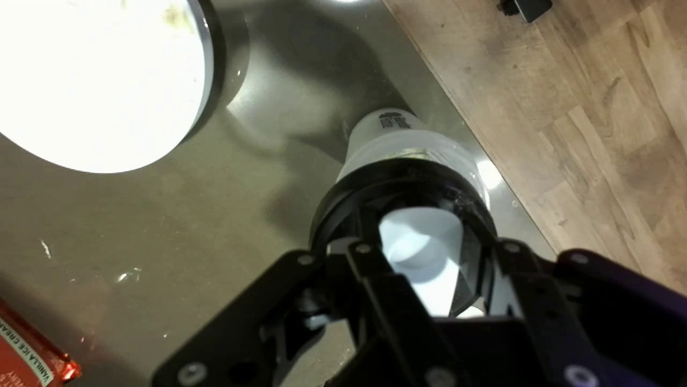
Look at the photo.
Operator: need distance pixel x=285, y=202 to pixel x=219, y=245
Measure in centimeters. Return JSON.
Robot: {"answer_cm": 8.2}
Operator: What's the range from the camera to pixel x=614, y=258? Measure in centimeters. Return JSON.
Robot: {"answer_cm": 151.3}
Operator: Which of pixel x=219, y=245 and pixel x=669, y=158 is at the front, depth-wise? Return JSON.
Robot: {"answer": "pixel x=219, y=245"}
Operator: Of the two, pixel x=285, y=202 and pixel x=144, y=120, which is closest to the camera? Return JSON.
Robot: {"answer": "pixel x=144, y=120"}
Operator: Along the viewing direction, how far away is pixel x=477, y=320? Measure in centimeters. Return JSON.
Robot: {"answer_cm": 9.8}
Operator: distance from camera to pixel x=589, y=29? Measure in centimeters. Return JSON.
Robot: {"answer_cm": 118.7}
Operator: Pixel x=477, y=320 from pixel x=144, y=120, distance? Measure in centimeters. Return JSON.
Robot: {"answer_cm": 25.1}
